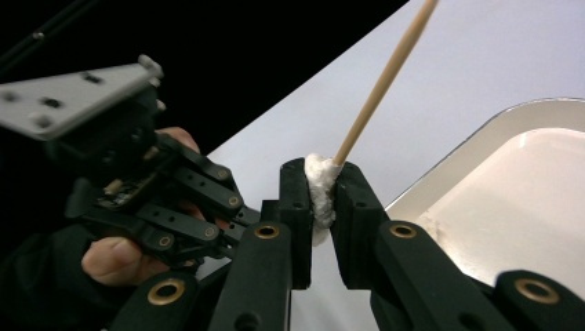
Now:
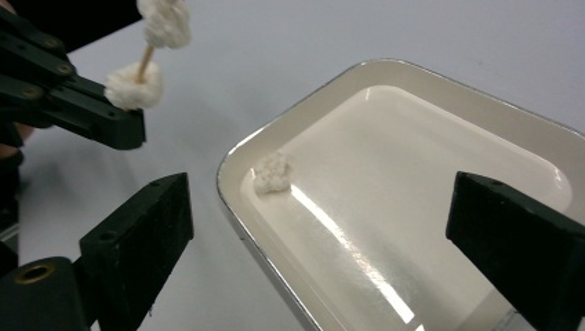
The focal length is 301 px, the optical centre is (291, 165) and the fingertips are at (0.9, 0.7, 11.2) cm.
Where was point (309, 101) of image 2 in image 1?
[452, 159]
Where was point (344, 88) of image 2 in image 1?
[490, 139]
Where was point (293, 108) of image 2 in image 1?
[435, 167]
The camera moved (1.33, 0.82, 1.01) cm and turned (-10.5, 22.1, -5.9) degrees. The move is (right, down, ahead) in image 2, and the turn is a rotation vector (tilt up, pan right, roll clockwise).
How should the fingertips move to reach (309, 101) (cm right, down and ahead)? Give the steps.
In image 1: (452, 159)
Lens distortion: small
Without the rotation = (452, 159) rotated by (10.5, -22.1, 5.9) degrees = (327, 116)
Parallax in x = 327 − 309 = 18 px
Pixels from centre = 327 − 291 = 36 px
Depth = (focal length × move right − pixels from centre × move ahead) ÷ parallax = (301 × 1.33 − 36 × 1.01) ÷ 18 = (400.33 − 36.36) ÷ 18 = 363.97 ÷ 18 = 20.2 cm
Right of the camera = (x − centre x) × depth ÷ focal length = (309 − 291) × 20.2 ÷ 301 = 1.2 cm
Down from the camera = (y − centre y) × depth ÷ focal length = (101 − 165) × 20.2 ÷ 301 = -4.3 cm
From the fingertips = (right, down, depth) − fingertips = (1.2, -4.3, 20.2) − (0.9, 0.7, 11.2) = (0.3, -5.0, 9.0) cm
If I closed now, would that point be between the fingertips? no
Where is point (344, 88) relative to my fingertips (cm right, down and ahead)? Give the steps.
In image 1: (490, 139)
Lens distortion: small
Without the rotation = (490, 139) rotated by (10.5, -22.1, 5.9) degrees = (358, 103)
Parallax in y = 103 − 88 = 15 px
Pixels from centre = 103 − 165 = -62 px
Depth = (focal length × move down − pixels from centre × move ahead) ÷ parallax = (301 × 0.82 − (-62) × 1.01) ÷ 15 = (246.82 − (-62.62)) ÷ 15 = 309.44 ÷ 15 = 20.6 cm
Right of the camera = (x − centre x) × depth ÷ focal length = (344 − 291) × 20.6 ÷ 301 = 3.6 cm
Down from the camera = (y − centre y) × depth ÷ focal length = (88 − 165) × 20.6 ÷ 301 = -5.3 cm
From the fingertips = (right, down, depth) − fingertips = (3.6, -5.3, 20.6) − (0.9, 0.7, 11.2) = (2.7, -6.0, 9.4) cm
If I closed now, would that point be between the fingertips? no
